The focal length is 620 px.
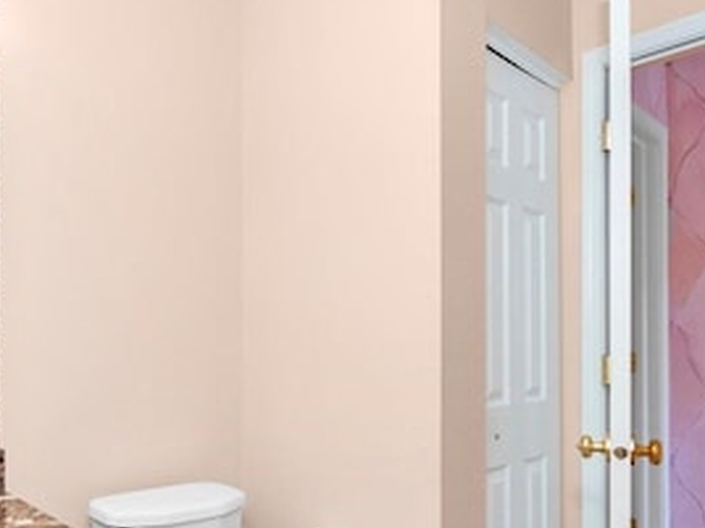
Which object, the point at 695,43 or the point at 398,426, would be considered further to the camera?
the point at 695,43

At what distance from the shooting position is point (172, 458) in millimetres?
1816

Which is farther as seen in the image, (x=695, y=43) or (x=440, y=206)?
(x=695, y=43)

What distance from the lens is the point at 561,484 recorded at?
2.28 metres

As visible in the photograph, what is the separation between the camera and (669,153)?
3.38 metres

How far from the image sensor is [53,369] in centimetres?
154

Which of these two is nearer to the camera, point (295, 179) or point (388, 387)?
point (388, 387)

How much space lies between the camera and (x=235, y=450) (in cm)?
203

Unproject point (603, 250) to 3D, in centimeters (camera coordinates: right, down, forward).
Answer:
(77, -1, 234)

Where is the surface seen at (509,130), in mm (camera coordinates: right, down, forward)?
(425, -382, 2154)

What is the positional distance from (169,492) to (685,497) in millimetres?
2574

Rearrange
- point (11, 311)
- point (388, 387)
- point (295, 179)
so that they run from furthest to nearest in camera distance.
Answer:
point (295, 179) → point (388, 387) → point (11, 311)

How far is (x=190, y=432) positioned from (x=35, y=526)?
0.79 meters

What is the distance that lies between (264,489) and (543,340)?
1.04m

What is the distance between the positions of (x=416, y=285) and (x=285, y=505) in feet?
2.68

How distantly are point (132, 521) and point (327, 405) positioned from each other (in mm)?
674

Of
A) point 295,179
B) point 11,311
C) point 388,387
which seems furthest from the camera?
point 295,179

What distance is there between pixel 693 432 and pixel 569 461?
1.23m

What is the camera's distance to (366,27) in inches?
75.2

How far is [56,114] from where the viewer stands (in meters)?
1.65

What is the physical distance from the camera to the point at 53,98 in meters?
1.65

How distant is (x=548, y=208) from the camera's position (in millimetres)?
2334

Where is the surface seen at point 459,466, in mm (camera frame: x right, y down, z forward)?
(255, 539, 1674)
